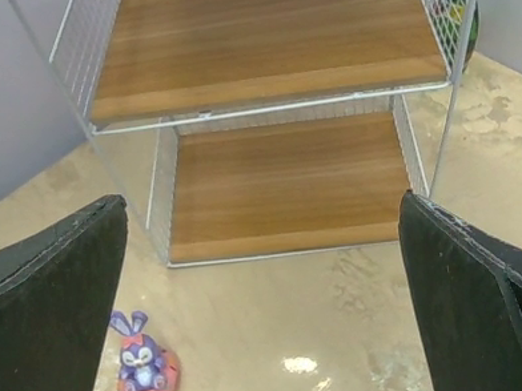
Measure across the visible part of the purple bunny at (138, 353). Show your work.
Actual size ≈ 7.5 cm
Opposite edges: (131, 315), (146, 390)
Size in pixels = √((146 - 131)² + (390 - 315)²) = 76 px
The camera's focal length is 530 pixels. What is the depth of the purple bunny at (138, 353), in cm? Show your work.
Distance = focal length · actual size / size in pixels = 530 · 7.5 / 76 = 52.3 cm
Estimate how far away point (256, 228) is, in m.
0.62
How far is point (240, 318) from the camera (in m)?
0.57
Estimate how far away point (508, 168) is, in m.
0.64
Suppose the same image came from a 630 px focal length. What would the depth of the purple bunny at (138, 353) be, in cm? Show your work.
Distance = focal length · actual size / size in pixels = 630 · 7.5 / 76 = 62.2 cm
